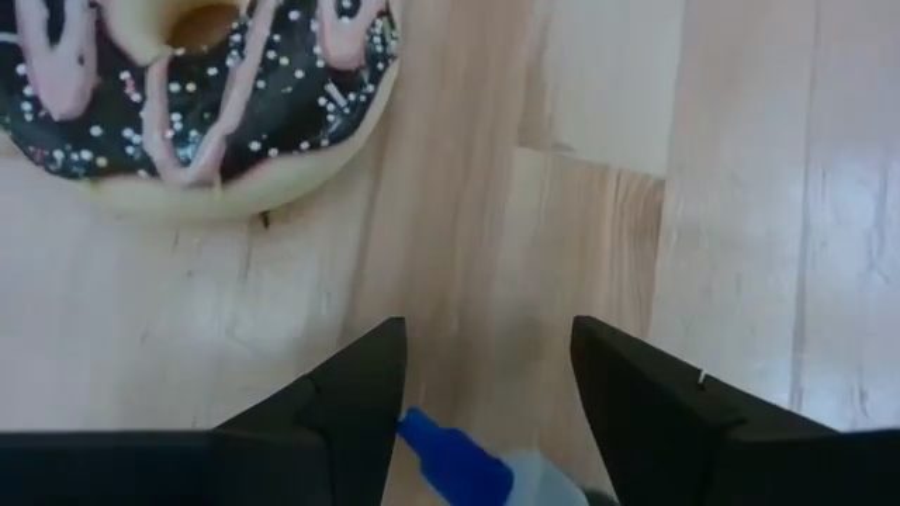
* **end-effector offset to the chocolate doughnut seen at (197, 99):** Left: 5.6 cm, then up: 5.4 cm, then back: 1.1 cm
